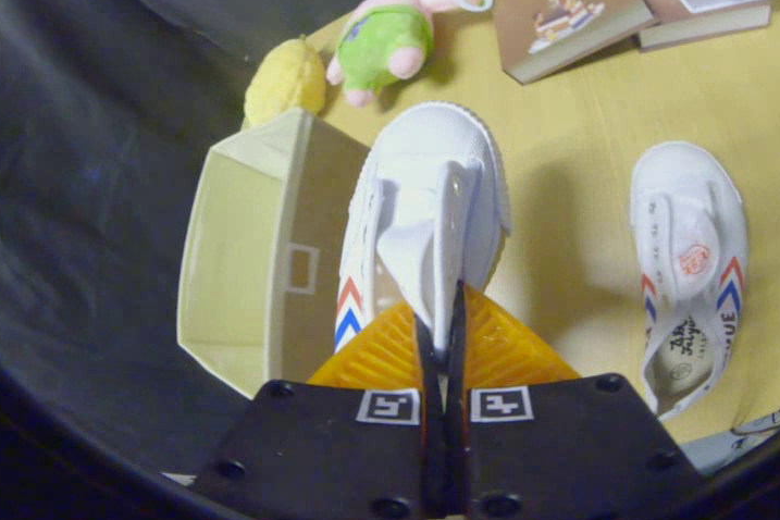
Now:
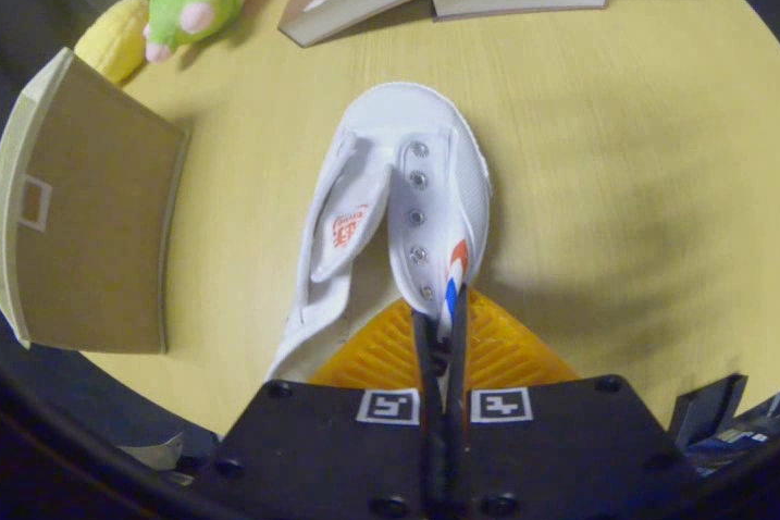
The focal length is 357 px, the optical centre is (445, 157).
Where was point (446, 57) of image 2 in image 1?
[666, 86]
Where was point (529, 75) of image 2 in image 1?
[733, 98]
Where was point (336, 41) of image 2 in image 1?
[555, 77]
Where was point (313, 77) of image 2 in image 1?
[548, 112]
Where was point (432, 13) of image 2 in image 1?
[637, 45]
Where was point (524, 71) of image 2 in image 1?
[729, 94]
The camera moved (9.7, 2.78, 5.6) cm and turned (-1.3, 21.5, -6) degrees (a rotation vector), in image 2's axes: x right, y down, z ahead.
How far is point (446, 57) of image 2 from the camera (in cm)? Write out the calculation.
In image 1: (666, 86)
Lens distortion: too large to triangulate
Depth: about 28.9 cm
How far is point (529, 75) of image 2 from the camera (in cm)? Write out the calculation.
In image 1: (733, 98)
Lens distortion: too large to triangulate
Depth: about 27.0 cm
